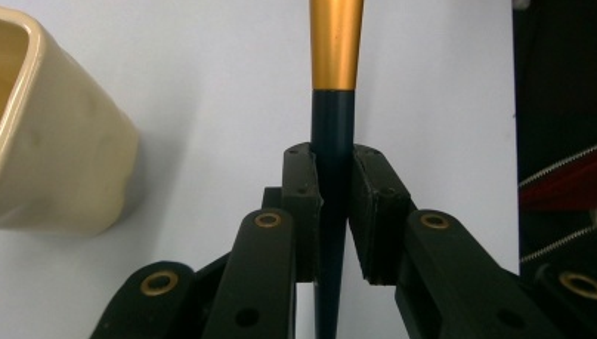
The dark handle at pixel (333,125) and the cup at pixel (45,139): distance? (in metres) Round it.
Roughly 0.12m
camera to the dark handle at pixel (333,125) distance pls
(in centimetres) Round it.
Roughly 9cm
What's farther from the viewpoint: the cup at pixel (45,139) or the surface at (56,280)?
The surface at (56,280)
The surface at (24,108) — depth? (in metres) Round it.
Roughly 0.12m
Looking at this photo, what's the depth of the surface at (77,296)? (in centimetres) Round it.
Roughly 20cm
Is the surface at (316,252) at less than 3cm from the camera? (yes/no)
No
